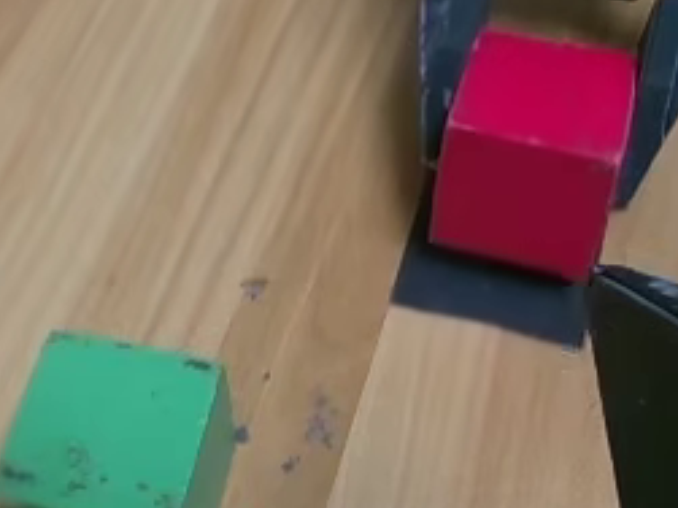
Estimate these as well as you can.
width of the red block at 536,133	0.039 metres.
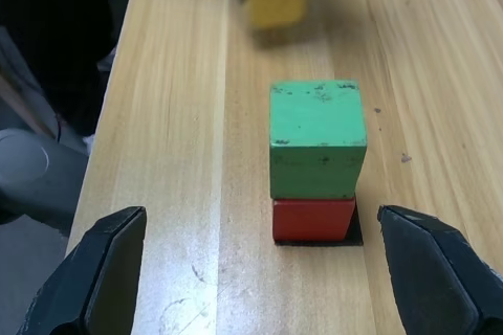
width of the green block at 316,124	0.039 metres.
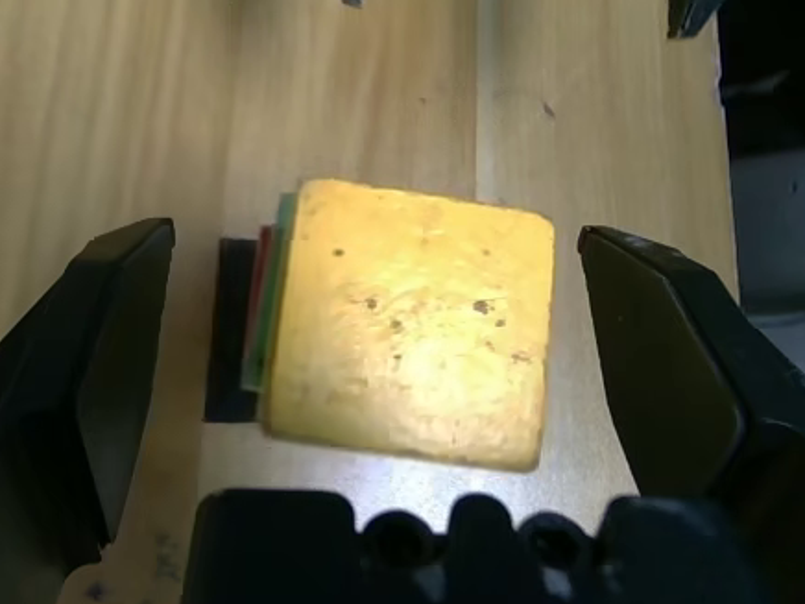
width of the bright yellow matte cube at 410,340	0.039 metres.
